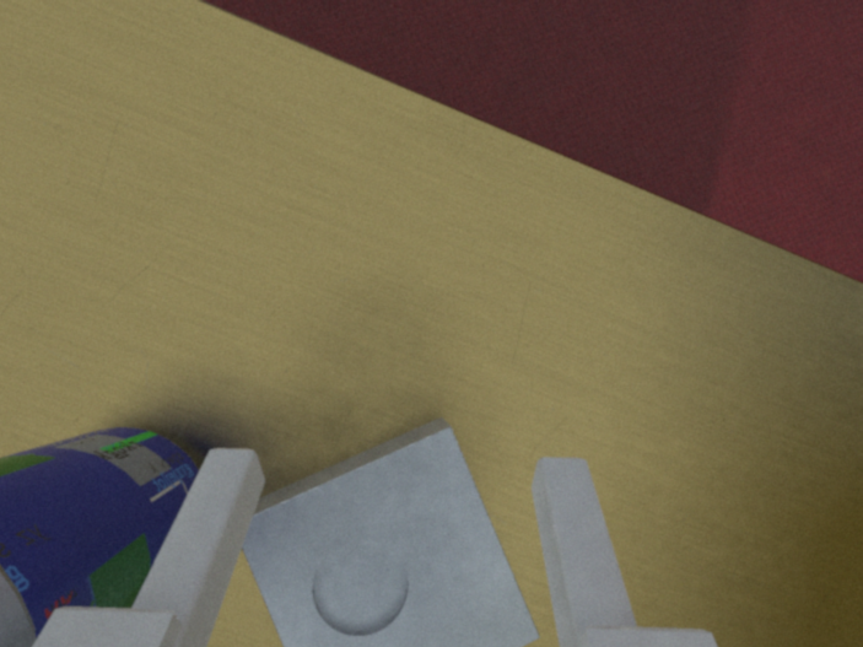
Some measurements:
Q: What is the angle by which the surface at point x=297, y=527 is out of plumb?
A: around 90°
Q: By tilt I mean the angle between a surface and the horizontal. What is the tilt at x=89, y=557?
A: around 90°
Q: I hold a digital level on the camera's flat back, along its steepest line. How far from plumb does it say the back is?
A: around 83°
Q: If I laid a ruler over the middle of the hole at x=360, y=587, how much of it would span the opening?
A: around 3.6 cm
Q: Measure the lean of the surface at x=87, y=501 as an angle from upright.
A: around 0°
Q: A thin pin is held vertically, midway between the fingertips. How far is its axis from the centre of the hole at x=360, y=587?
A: around 5.9 cm
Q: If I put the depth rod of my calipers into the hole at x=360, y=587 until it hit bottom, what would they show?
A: around 0.3 cm
